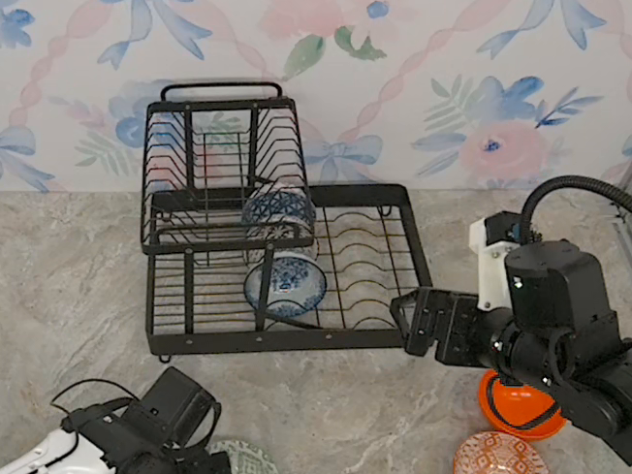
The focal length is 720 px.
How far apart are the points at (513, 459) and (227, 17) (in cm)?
69.9
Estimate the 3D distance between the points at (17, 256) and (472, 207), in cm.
75.1
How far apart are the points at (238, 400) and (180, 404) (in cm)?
31.4
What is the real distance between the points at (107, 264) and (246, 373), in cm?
29.7
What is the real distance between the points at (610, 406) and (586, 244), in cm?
72.8
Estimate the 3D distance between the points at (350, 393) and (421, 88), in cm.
47.1
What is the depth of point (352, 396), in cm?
99.6
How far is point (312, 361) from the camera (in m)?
1.027
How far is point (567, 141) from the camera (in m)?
1.175
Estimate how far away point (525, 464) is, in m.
0.895
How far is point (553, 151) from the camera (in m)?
1.193
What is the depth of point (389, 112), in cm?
113.5
